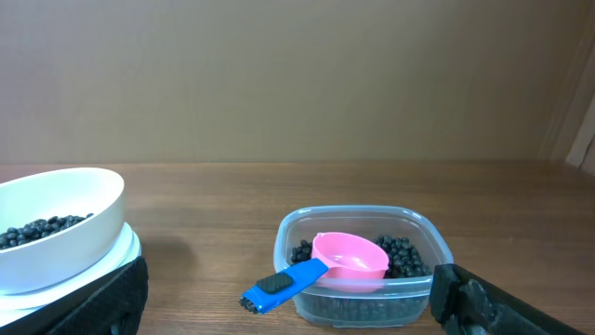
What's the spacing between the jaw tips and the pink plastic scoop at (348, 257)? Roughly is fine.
about 243 mm
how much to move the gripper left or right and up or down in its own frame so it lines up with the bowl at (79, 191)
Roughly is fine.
left 284 mm and down 120 mm
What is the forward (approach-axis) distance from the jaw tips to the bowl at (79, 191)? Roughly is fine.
about 269 mm
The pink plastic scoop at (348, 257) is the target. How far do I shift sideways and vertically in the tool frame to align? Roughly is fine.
right 56 mm and down 151 mm
